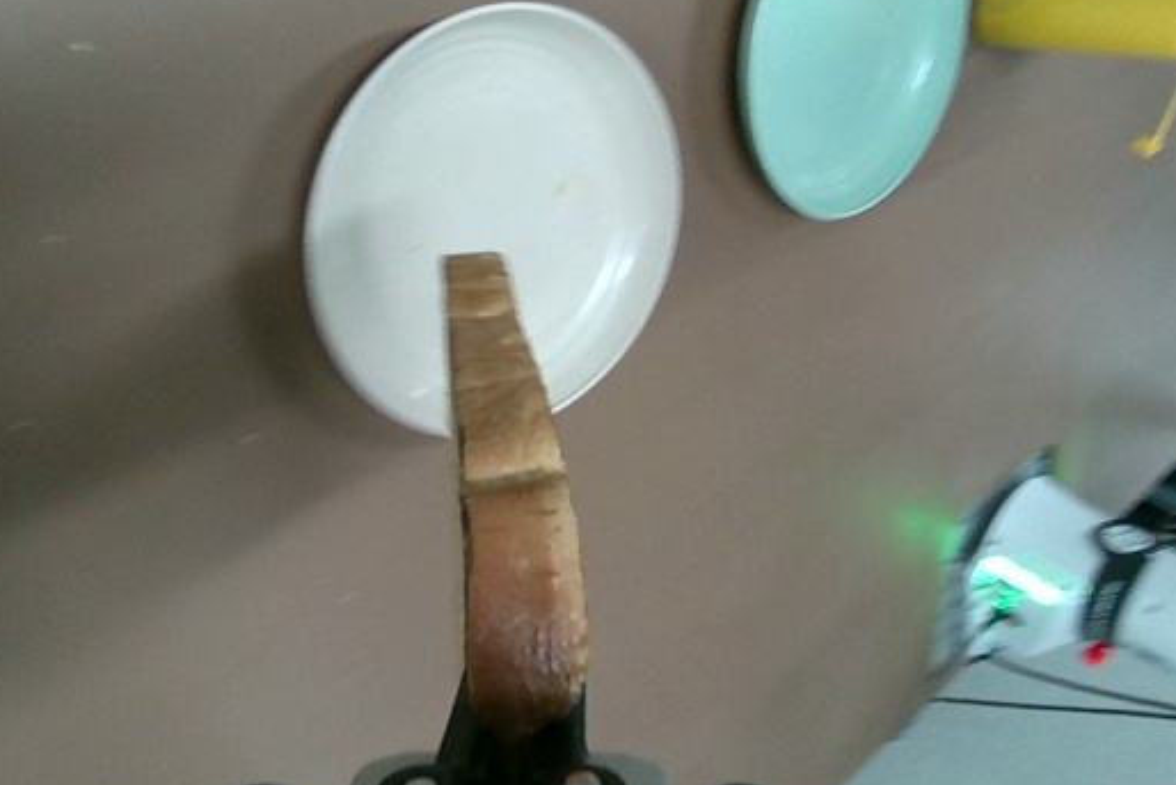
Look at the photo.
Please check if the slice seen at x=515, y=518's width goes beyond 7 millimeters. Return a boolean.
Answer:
true
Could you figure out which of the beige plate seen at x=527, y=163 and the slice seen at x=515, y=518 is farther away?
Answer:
the beige plate
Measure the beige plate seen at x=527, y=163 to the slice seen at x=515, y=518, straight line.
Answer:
32.1 centimeters
